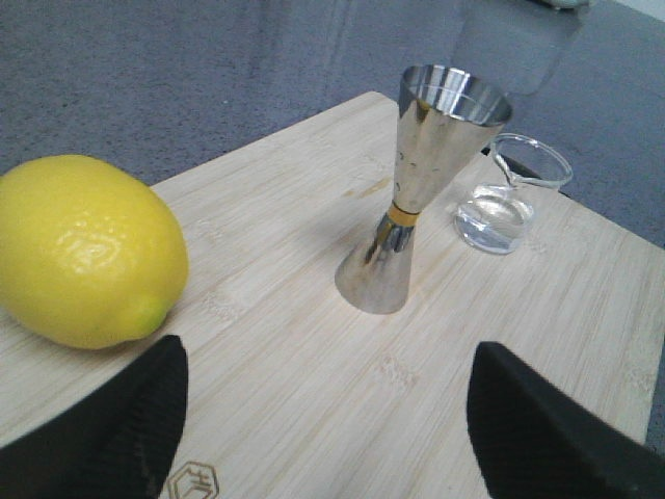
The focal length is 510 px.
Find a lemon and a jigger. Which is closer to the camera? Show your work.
Lemon: at (94, 250), depth ≈ 17.8 cm
Jigger: at (449, 90), depth ≈ 21.9 cm
Compare the depths: 17.8 < 21.9
Closer: lemon
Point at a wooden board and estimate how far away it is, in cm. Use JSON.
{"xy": [322, 399], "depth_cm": 21.5}
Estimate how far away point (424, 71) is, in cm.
21.4
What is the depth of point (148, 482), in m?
0.087
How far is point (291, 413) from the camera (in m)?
0.206
